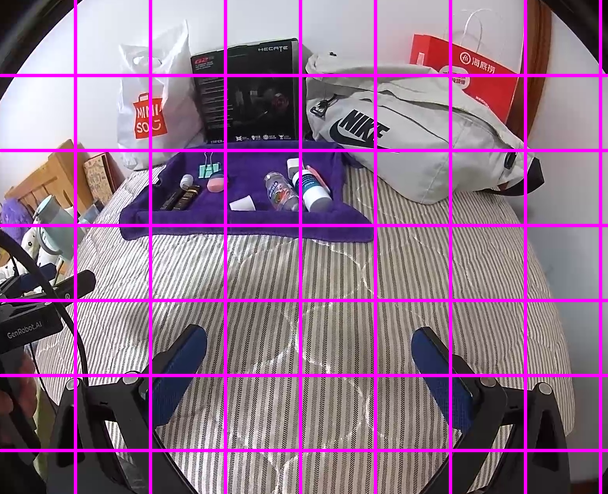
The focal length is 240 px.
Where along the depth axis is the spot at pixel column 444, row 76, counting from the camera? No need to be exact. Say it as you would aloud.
twenty-six centimetres
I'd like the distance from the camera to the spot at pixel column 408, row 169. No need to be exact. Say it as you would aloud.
thirty-two centimetres
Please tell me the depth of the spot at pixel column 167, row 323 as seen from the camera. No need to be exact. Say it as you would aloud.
twenty-four centimetres
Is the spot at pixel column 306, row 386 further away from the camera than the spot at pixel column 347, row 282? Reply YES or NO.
NO
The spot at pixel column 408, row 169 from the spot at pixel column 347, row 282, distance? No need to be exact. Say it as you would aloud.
twenty centimetres
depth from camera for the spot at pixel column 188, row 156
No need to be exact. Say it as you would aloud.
forty-four centimetres
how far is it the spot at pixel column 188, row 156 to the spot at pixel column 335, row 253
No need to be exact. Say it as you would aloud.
thirty-eight centimetres
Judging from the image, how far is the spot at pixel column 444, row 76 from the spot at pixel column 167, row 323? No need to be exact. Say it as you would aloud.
fifty-two centimetres
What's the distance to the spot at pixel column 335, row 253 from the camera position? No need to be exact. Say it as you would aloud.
thirty centimetres
